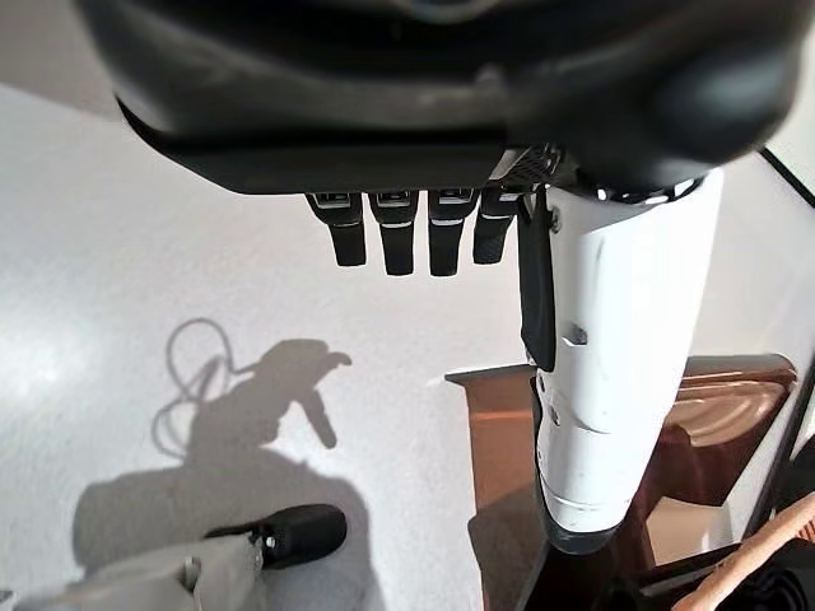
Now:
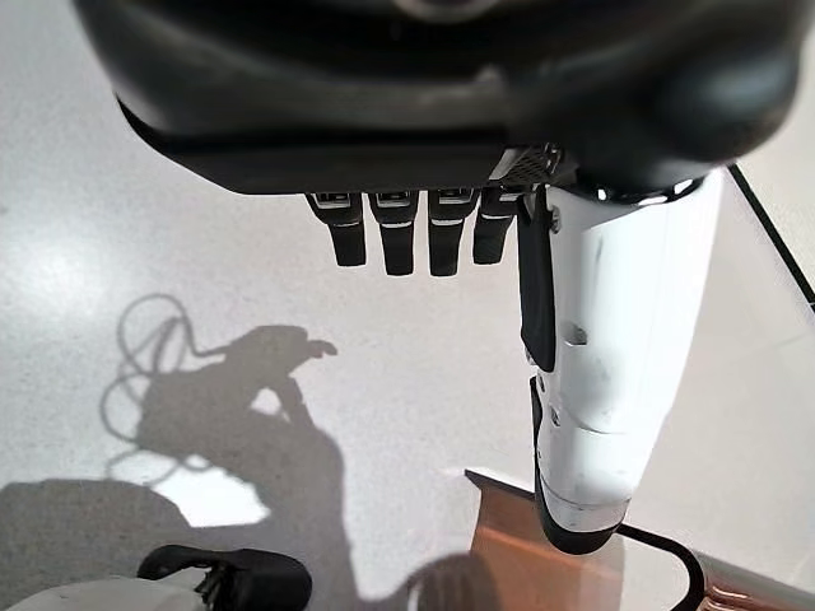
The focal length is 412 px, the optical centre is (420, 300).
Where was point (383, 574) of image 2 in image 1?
[406, 483]
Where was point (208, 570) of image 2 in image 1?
[251, 533]
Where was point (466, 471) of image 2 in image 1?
[446, 376]
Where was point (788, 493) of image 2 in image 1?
[734, 286]
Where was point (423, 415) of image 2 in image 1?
[391, 346]
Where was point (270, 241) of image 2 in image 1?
[186, 250]
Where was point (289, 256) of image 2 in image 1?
[210, 257]
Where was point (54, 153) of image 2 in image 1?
out of view
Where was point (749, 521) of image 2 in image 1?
[705, 322]
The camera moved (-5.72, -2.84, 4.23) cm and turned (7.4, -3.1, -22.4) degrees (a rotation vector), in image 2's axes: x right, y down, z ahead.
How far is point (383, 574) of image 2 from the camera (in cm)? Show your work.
In image 1: (406, 483)
Lens distortion: small
With the camera's turn undone = (406, 483) rotated by (-7.4, 3.1, 22.4) degrees = (344, 532)
Disparity in y = 532 − 574 = -42 px
Pixels from centre = 532 − 300 = 232 px
Depth = (focal length × move down − pixels from centre × move ahead) ÷ disparity = (412 × (-2.84) − 232 × 4.23) ÷ (-42) = (-1170.08 − 981.36) ÷ (-42) = -2151.44 ÷ (-42) = 51.2 cm
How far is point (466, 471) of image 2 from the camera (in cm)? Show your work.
In image 1: (446, 376)
Lens distortion: small
With the camera's turn undone = (446, 376) rotated by (-7.4, 3.1, 22.4) degrees = (427, 440)
Disparity in x = 427 − 466 = -39 px
Pixels from centre = 427 − 420 = 7 px
Depth = (focal length × move right − pixels from centre × move ahead) ÷ disparity = (412 × (-5.72) − 7 × 4.23) ÷ (-39) = (-2356.64 − 29.61) ÷ (-39) = -2386.25 ÷ (-39) = 61.2 cm
